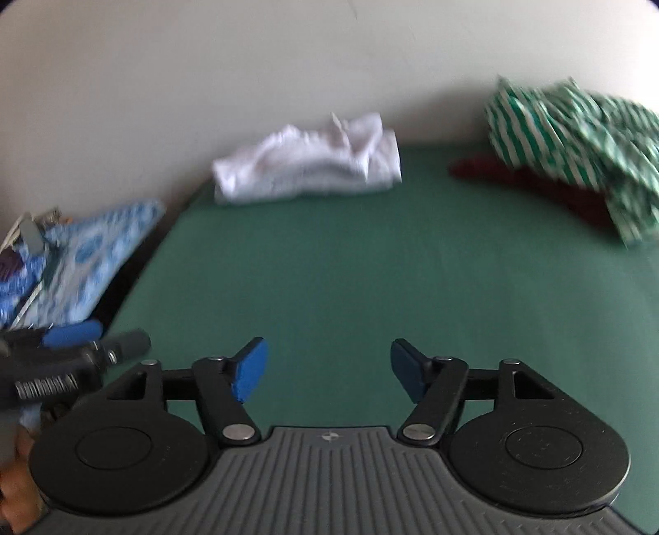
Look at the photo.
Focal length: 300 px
The camera's distance to pixel (198,129) is greater than its distance to pixel (293,202) by 104 mm.
From the viewpoint of this photo, pixel (213,241) is 364 mm away.
Pixel (447,226) appears at a camera distance of 306 mm.
From the viewpoint of this photo, pixel (106,180) is 582 mm away.
By my estimate, pixel (229,108) is 467 mm from the camera.
The distance between the camera and pixel (253,276) comes out to 306 mm.
